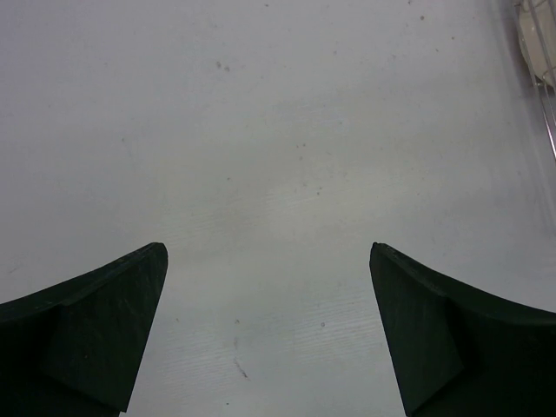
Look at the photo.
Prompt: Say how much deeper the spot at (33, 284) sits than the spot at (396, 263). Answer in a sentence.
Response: Depth difference is 222 mm.

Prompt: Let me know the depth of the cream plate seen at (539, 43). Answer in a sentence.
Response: It's roughly 441 mm from the lens.

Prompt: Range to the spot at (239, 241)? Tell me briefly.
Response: Somewhere near 366 mm.

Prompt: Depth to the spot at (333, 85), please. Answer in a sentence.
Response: The camera is 403 mm from the spot at (333, 85).

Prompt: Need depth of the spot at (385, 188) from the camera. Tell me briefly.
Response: About 391 mm.

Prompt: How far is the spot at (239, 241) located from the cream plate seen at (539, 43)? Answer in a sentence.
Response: The distance is about 465 mm.

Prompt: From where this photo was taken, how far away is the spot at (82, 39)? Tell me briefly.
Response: Around 380 mm.

